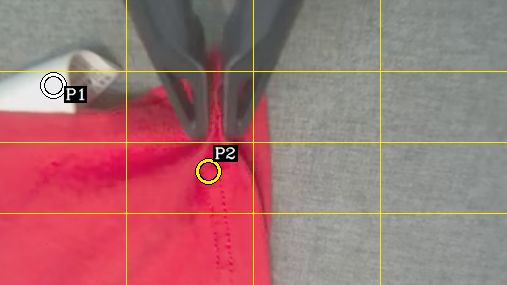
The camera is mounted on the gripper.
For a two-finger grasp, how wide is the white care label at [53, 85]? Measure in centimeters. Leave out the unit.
1.5
